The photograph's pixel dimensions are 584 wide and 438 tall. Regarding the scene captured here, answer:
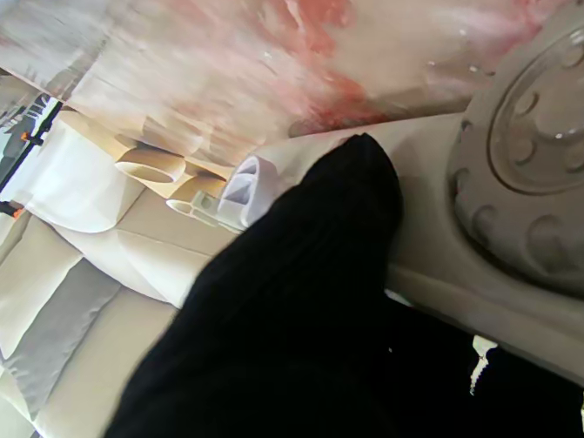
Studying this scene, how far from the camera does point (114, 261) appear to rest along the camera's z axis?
71.5 cm

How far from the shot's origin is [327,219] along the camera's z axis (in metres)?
0.078

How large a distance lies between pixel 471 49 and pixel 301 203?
0.253ft

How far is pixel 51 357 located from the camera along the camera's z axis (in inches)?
27.50

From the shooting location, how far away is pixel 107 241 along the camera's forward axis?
2.461ft

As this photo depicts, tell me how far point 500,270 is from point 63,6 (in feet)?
0.945

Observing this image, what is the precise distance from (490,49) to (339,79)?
0.075 metres

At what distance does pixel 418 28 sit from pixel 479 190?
0.204ft

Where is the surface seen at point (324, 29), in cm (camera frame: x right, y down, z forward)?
(1.1, -6.3, 15.6)

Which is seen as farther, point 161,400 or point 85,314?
point 85,314

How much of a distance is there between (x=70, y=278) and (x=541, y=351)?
0.795 metres

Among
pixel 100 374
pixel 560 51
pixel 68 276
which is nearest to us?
pixel 560 51

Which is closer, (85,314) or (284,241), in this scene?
(284,241)

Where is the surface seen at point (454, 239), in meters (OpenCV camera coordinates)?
(0.034, 0.004, 0.095)

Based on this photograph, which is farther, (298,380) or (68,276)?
(68,276)

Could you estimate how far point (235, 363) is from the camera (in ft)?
0.207

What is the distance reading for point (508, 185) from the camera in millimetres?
84

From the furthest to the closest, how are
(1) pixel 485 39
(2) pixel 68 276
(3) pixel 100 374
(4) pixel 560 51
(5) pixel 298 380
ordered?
1. (2) pixel 68 276
2. (3) pixel 100 374
3. (1) pixel 485 39
4. (4) pixel 560 51
5. (5) pixel 298 380

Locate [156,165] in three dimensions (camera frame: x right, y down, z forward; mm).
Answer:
(-198, -82, 763)

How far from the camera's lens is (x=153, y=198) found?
2.489 feet

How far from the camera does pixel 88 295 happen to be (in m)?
0.728

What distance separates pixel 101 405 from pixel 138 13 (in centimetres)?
48.8

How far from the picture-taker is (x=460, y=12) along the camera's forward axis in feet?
0.370
